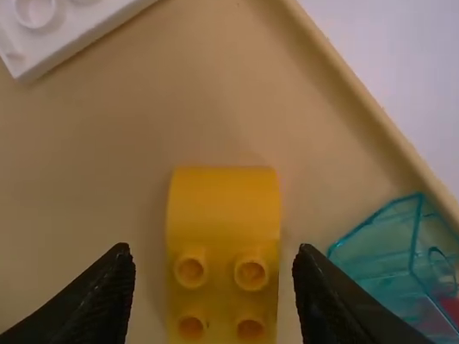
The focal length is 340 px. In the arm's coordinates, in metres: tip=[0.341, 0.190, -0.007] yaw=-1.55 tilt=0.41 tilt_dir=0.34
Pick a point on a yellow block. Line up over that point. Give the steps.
Yellow block: pixel (222, 215)
Going straight down, the gripper lands at: (212, 262)
Offset right in the picture ≈ 0.003 m
Offset up in the picture ≈ 0.017 m
Picture right, in the arm's axes = (cos(yaw), sin(yaw)) = (cos(-1.55), sin(-1.55)) = (0.021, -1.000)
Picture up, in the arm's axes = (-sin(yaw), cos(yaw)) = (1.000, 0.021)
Move = offset right × picture right + offset up × picture up = 0.003 × (0.021, -1.000) + 0.017 × (1.000, 0.021) = (0.017, -0.003) m
Goal = tip + move = (0.341, 0.190) + (0.017, -0.003) = (0.358, 0.187) m
Length of the move = √(0.017² + (-0.003)²) = 0.017 m
Lined up before moving (within 0.02 m)? 0.017 < 0.02, so yes
